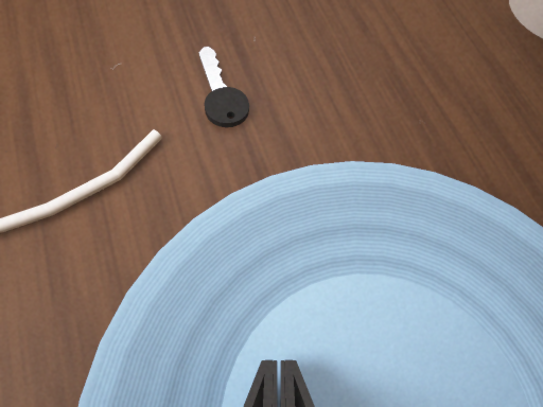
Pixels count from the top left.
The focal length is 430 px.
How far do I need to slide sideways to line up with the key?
0.03 meters left
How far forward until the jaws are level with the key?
0.09 meters
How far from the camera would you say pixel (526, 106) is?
0.23 meters
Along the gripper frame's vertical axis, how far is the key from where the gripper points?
0.10 meters up
